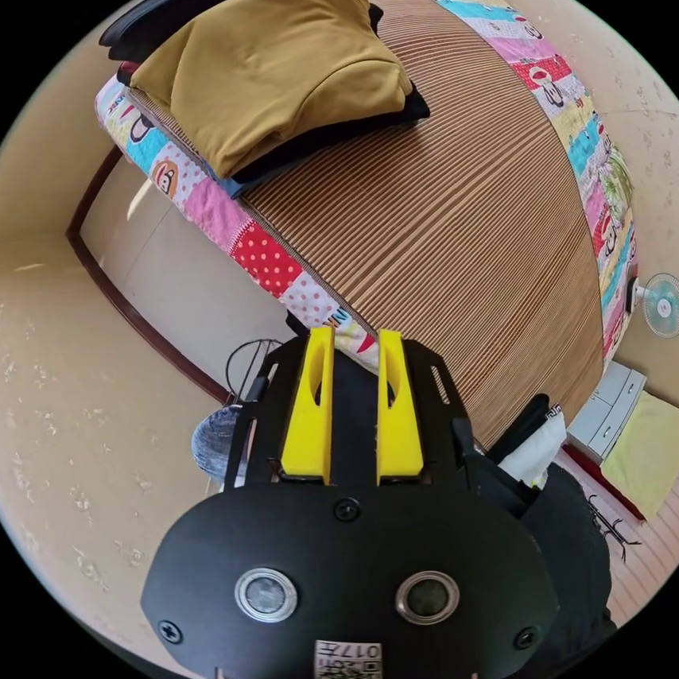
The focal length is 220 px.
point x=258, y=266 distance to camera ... 29.5 cm
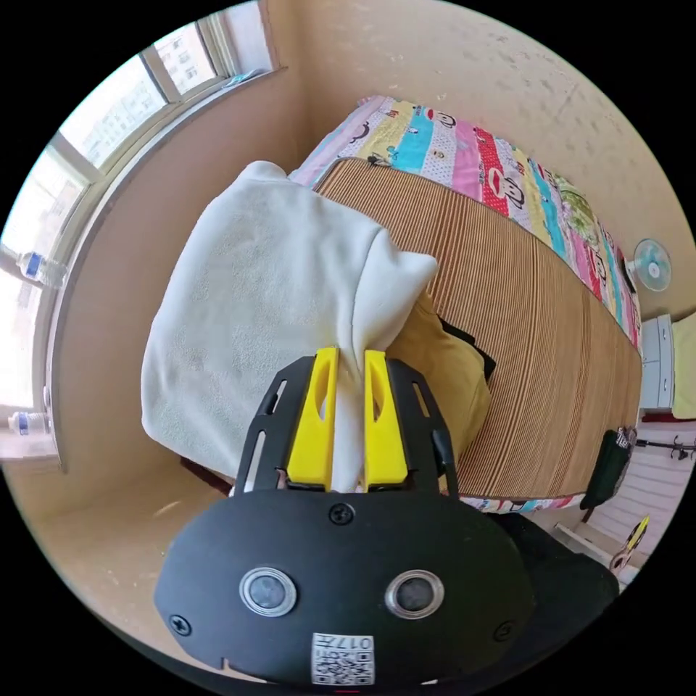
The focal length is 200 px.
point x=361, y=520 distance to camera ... 4.4 cm
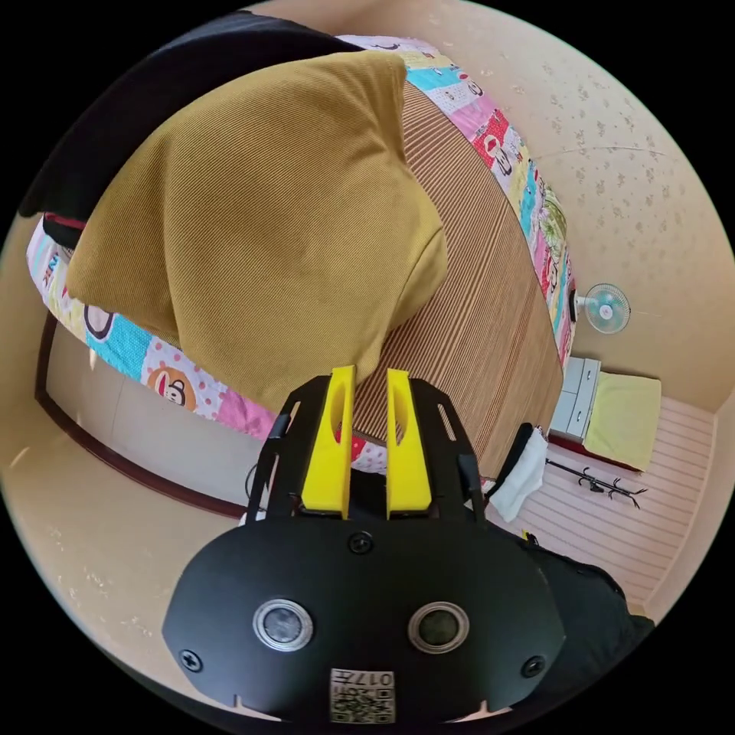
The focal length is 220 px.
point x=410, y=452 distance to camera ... 7.8 cm
